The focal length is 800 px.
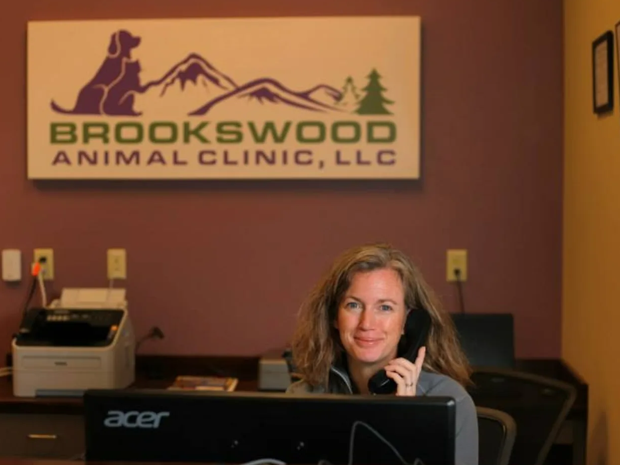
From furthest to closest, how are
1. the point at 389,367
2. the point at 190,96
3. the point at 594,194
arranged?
the point at 190,96, the point at 594,194, the point at 389,367

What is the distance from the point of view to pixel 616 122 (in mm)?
2347

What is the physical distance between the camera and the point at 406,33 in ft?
9.89

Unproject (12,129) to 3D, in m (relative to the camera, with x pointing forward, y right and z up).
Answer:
(3.19, -1.20, 0.41)

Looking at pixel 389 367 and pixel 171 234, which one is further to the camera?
pixel 171 234

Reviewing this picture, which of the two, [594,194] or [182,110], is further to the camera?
[182,110]

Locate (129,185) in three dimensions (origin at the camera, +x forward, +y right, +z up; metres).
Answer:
(3.17, -0.72, 0.19)

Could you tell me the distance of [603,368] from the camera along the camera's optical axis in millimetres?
2457

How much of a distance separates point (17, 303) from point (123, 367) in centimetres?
63

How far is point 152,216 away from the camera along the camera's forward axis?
10.4 feet

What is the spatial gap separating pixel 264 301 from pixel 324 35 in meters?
1.07

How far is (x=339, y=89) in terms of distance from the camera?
10.0 feet

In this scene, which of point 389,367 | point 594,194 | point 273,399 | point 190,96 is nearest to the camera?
point 273,399

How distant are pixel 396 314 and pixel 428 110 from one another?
5.06 feet

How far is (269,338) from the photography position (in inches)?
126

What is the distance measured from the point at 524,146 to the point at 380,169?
56cm

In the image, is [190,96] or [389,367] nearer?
[389,367]

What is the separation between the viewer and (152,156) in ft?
10.2

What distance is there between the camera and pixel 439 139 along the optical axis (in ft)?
10.1

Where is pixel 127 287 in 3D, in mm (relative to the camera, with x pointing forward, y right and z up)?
(3197, -734, -220)

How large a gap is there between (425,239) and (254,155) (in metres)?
0.74

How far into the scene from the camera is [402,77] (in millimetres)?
3027

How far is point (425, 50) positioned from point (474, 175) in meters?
0.52
